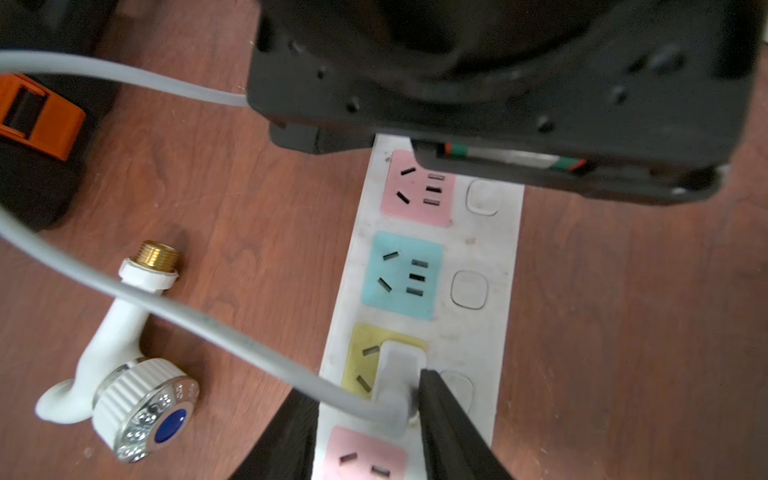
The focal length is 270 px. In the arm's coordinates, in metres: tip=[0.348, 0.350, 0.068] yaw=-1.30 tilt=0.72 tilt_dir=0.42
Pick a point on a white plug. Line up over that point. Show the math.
White plug: pixel (401, 366)
Going straight down, the gripper lands at: (380, 384)
Offset right in the image ≈ 0.009 m
Offset up in the image ≈ 0.006 m
Image right, in the arm's axes = (cos(yaw), sin(yaw)) = (cos(-1.30), sin(-1.30)) = (0.267, -0.964)
Image up, in the arm's axes = (-sin(yaw), cos(yaw)) = (0.964, 0.267)
Move = offset right × image right + offset up × image up = 0.009 × (0.267, -0.964) + 0.006 × (0.964, 0.267) = (0.008, -0.007) m
Target = tip + move = (0.348, 0.350) + (0.008, -0.007) = (0.356, 0.343) m
Length of the move = √(0.008² + (-0.007)²) = 0.011 m
Lined up to begin with (within 0.02 m)? 0.011 < 0.02, so yes
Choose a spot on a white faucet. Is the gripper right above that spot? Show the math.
White faucet: pixel (121, 353)
Going straight down, the gripper lands at: (380, 384)
Offset right in the image ≈ -0.145 m
Offset up in the image ≈ 0.004 m
Image right, in the arm's axes = (cos(yaw), sin(yaw)) = (cos(-1.30), sin(-1.30)) = (0.267, -0.964)
Image up, in the arm's axes = (-sin(yaw), cos(yaw)) = (0.964, 0.267)
Move = offset right × image right + offset up × image up = -0.145 × (0.267, -0.964) + 0.004 × (0.964, 0.267) = (-0.035, 0.141) m
Target = tip + move = (0.348, 0.350) + (-0.035, 0.141) = (0.313, 0.491) m
Length of the move = √((-0.035)² + 0.141²) = 0.145 m
Lined up (within 0.02 m)? 0.145 ≥ 0.02, so no
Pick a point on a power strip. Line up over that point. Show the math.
Power strip: pixel (478, 250)
Going straight down, the gripper lands at: (380, 384)
Offset right in the image ≈ 0.045 m
Offset up in the image ≈ 0.052 m
Image right, in the arm's axes = (cos(yaw), sin(yaw)) = (cos(-1.30), sin(-1.30)) = (0.267, -0.964)
Image up, in the arm's axes = (-sin(yaw), cos(yaw)) = (0.964, 0.267)
Move = offset right × image right + offset up × image up = 0.045 × (0.267, -0.964) + 0.052 × (0.964, 0.267) = (0.062, -0.029) m
Target = tip + move = (0.348, 0.350) + (0.062, -0.029) = (0.410, 0.321) m
Length of the move = √(0.062² + (-0.029)²) = 0.068 m
Lined up to begin with (within 0.02 m)? 0.068 ≥ 0.02, so no
